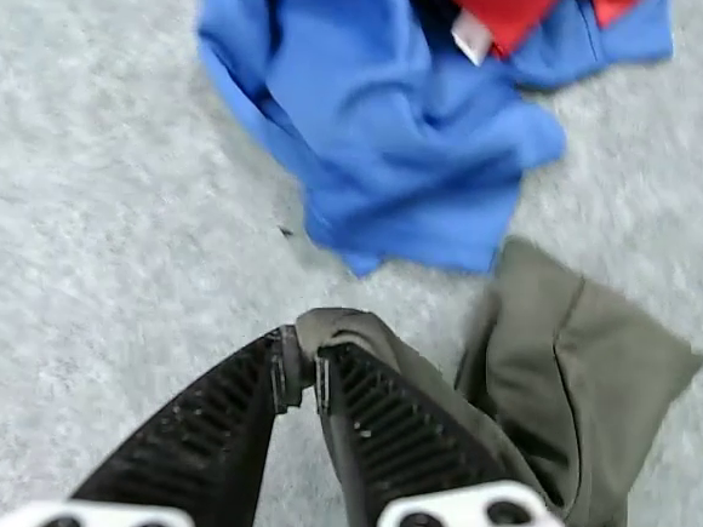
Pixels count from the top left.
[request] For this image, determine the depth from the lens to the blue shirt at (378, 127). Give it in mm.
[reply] about 225 millimeters
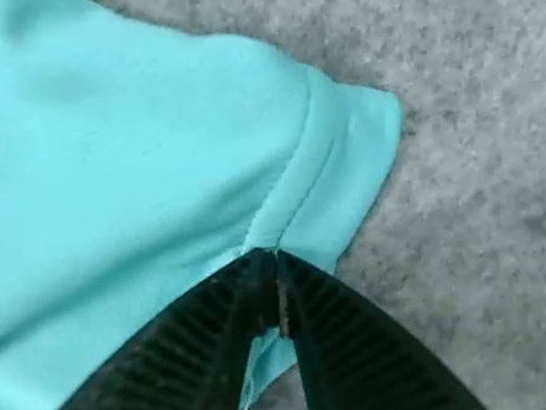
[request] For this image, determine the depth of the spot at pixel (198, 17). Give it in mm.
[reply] about 108 millimeters
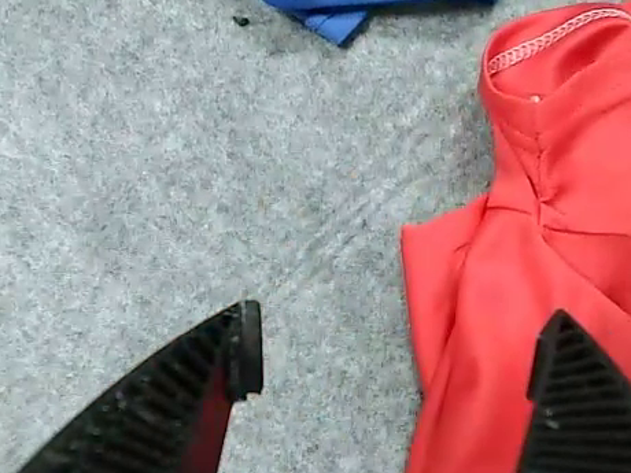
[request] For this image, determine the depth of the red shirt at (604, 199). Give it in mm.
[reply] about 232 millimeters
